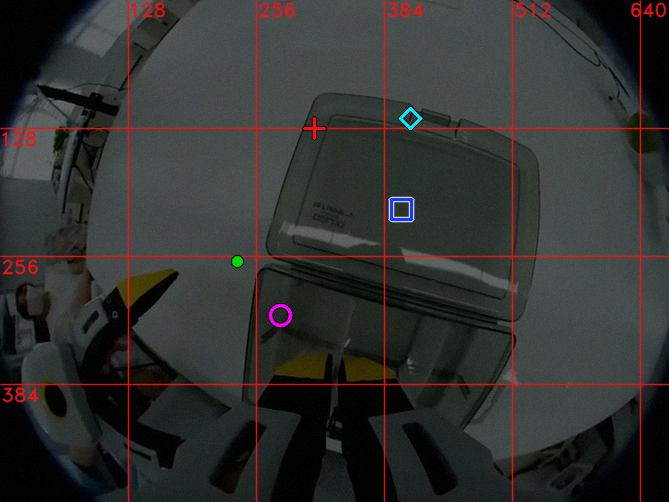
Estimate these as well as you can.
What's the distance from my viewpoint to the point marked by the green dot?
~17.6 centimeters
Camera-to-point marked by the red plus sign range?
~12.6 centimeters
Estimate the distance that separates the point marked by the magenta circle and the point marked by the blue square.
~11.8 centimeters
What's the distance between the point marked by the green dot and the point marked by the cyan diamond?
~17.1 centimeters
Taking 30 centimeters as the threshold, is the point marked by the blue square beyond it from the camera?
no
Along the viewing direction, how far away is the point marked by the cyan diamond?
~11.6 centimeters
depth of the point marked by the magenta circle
~16.6 centimeters
